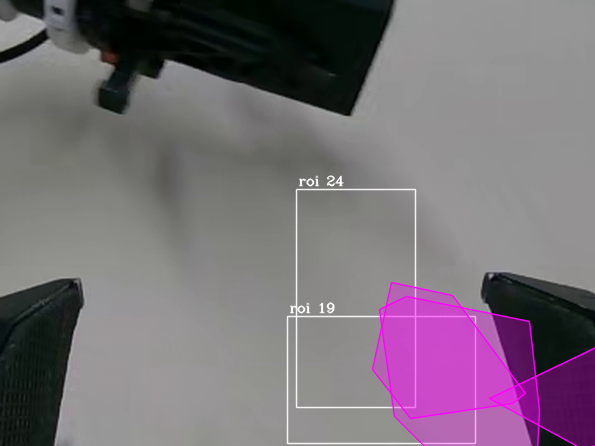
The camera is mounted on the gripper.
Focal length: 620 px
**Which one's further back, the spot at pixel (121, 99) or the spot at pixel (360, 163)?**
the spot at pixel (360, 163)

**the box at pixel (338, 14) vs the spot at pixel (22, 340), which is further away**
the box at pixel (338, 14)

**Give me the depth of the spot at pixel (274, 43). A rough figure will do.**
240 mm

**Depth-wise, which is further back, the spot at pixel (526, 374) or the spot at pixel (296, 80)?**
the spot at pixel (296, 80)

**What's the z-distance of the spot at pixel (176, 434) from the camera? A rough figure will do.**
218 mm

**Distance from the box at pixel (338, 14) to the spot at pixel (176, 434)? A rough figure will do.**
166 mm

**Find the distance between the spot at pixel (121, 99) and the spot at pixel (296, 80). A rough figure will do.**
72 mm

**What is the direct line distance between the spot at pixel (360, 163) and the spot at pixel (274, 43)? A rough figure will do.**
98 mm

